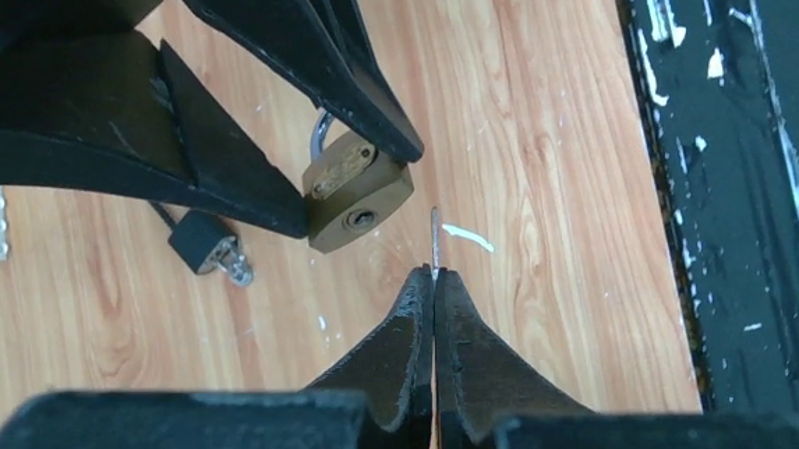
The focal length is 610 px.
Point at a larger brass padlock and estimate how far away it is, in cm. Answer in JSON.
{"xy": [359, 186], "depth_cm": 17.4}
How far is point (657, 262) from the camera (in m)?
0.340
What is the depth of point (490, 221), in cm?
35.8
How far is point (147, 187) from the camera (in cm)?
14.6
